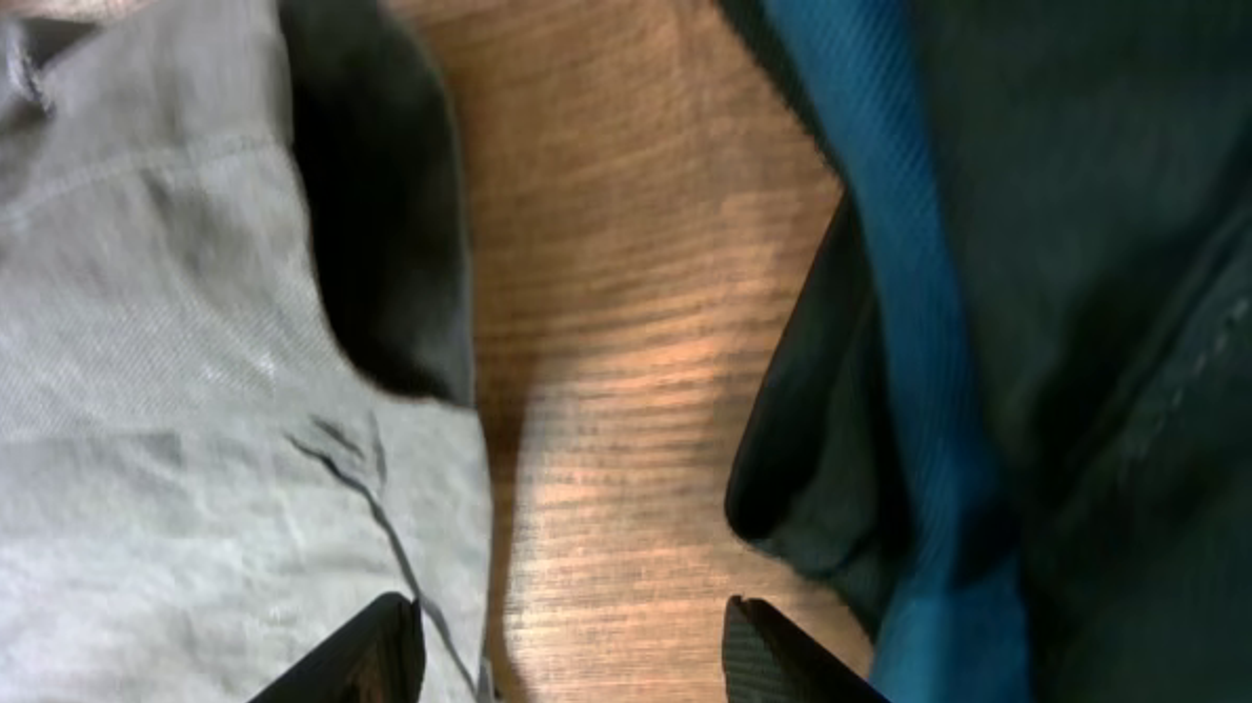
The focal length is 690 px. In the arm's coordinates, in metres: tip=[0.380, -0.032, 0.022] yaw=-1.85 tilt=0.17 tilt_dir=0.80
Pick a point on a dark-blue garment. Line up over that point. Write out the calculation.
Dark-blue garment: pixel (916, 314)
Spot straight below the gripper: (599, 507)
Gap right in the picture ≈ 0.042 m
Gap up in the picture ≈ 0.043 m
Picture right, in the arm's axes = (cos(yaw), sin(yaw)) = (cos(-1.85), sin(-1.85)) = (-0.276, -0.961)
Picture up, in the arm's axes = (-sin(yaw), cos(yaw)) = (0.961, -0.276)
Move = gap right × picture right + gap up × picture up = 0.042 × (-0.276, -0.961) + 0.043 × (0.961, -0.276) = (0.030, -0.052) m
Goal = tip + move = (0.380, -0.032) + (0.030, -0.052) = (0.410, -0.084) m
Distance to move = √(0.030² + (-0.052)²) = 0.060 m
Lined up to begin with (within 0.02 m)? 0.060 ≥ 0.02, so no
